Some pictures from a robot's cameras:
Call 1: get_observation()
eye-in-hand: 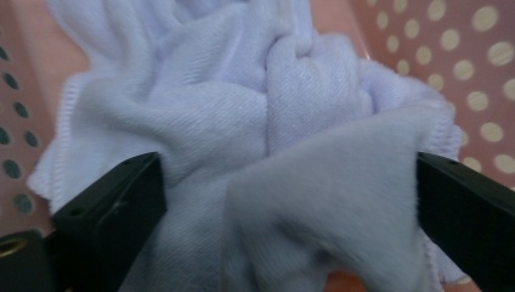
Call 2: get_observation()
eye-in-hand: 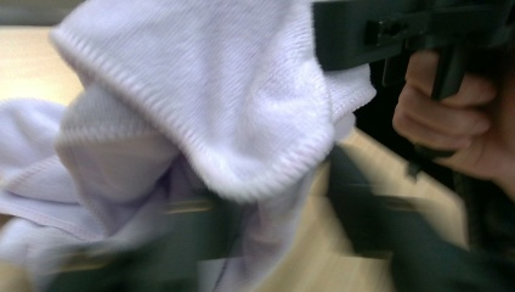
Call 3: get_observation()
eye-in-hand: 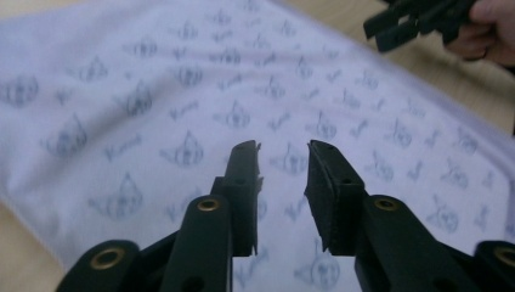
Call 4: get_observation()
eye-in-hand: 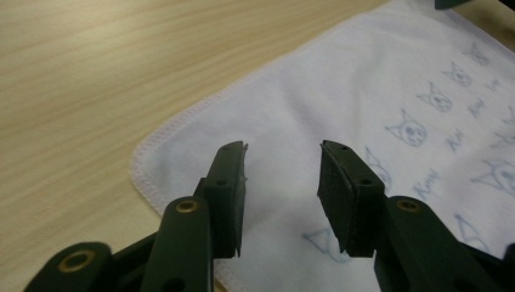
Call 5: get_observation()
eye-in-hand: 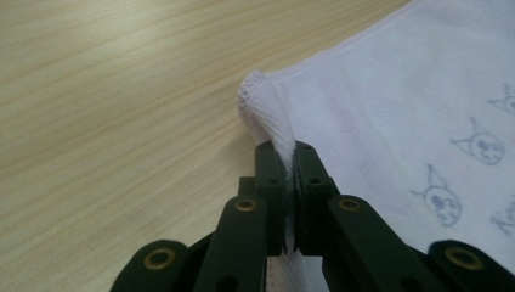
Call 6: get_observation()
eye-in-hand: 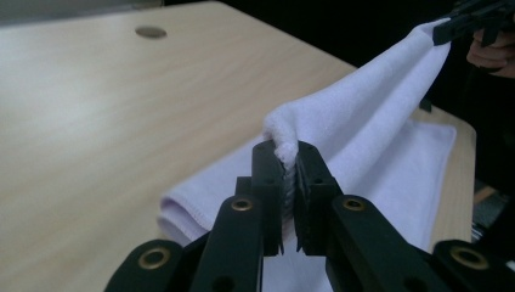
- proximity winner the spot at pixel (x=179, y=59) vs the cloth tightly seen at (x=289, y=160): The cloth tightly seen at (x=289, y=160).
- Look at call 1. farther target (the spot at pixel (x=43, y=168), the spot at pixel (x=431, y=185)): The spot at pixel (x=43, y=168).
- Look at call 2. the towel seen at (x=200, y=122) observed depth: 8.3 cm.
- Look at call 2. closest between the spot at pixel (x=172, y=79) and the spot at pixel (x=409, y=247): The spot at pixel (x=409, y=247).
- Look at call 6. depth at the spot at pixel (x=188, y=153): 26.7 cm.
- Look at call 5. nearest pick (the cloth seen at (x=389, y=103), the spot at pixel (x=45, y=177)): The spot at pixel (x=45, y=177).
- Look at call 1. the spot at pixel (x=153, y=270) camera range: 9.5 cm.
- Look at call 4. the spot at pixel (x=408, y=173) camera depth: 16.6 cm.
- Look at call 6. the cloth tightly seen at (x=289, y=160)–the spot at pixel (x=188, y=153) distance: 18.8 cm.
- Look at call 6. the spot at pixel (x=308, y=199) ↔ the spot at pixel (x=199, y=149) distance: 21.3 cm.
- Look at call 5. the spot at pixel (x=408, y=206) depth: 12.5 cm.
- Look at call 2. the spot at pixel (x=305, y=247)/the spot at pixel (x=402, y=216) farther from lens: The spot at pixel (x=305, y=247).
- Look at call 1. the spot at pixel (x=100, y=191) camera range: 6.8 cm.
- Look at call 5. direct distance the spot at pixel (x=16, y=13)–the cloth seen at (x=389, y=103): 21.4 cm.
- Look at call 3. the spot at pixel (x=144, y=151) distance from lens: 18.9 cm.
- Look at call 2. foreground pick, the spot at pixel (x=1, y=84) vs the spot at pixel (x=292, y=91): The spot at pixel (x=292, y=91).
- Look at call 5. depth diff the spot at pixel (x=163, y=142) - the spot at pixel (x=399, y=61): -6.5 cm.
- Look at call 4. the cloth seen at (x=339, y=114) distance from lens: 17.4 cm.
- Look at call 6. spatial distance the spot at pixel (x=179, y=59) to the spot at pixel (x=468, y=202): 42.2 cm.
